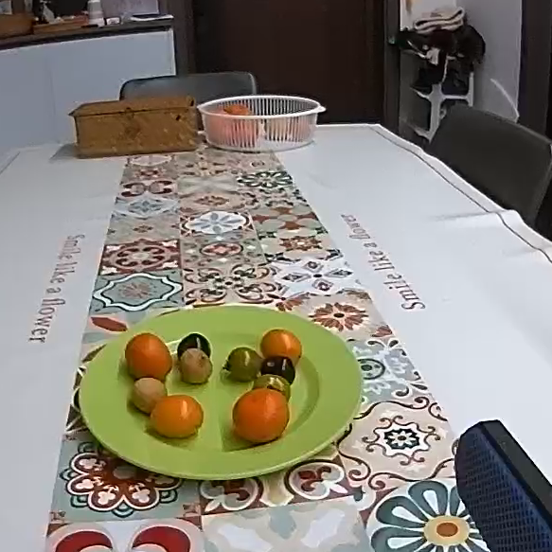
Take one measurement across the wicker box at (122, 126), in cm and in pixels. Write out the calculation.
Real size ≈ 24.8 cm
Edge pixels: (75, 130), (195, 122)
Size in the image = √((195 - 75)² + (130 - 122)²) = 120 px
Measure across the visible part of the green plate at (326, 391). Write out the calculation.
Real size ≈ 21.5 cm
Edge pixels: (79, 392), (360, 392)
Size in the image = 360 - 79 = 281 px
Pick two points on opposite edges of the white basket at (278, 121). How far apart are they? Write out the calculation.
Real size ≈ 23.4 cm
Edge pixels: (202, 123), (315, 123)
Size in the image = 315 - 202 = 113 px
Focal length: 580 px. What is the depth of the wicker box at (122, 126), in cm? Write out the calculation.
Distance from the camera = focal length × real size / size in the image = 580 × 24.8 / 120 = 119.9 cm
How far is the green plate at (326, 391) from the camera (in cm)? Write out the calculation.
Distance from the camera = focal length × real size / size in the image = 580 × 21.5 / 281 = 44.4 cm
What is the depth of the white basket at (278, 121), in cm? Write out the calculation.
Distance from the camera = focal length × real size / size in the image = 580 × 23.4 / 113 = 120.1 cm
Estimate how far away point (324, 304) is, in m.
0.581
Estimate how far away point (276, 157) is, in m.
1.103
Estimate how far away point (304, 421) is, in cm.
40.5
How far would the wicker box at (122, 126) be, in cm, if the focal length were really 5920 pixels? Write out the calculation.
Distance from the camera = focal length × real size / size in the image = 5920 × 24.8 / 120 = 1223.5 cm
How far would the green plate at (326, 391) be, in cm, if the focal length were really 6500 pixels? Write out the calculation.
Distance from the camera = focal length × real size / size in the image = 6500 × 21.5 / 281 = 497.3 cm
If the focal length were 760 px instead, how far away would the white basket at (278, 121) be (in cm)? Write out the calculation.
Distance from the camera = focal length × real size / size in the image = 760 × 23.4 / 113 = 157.4 cm
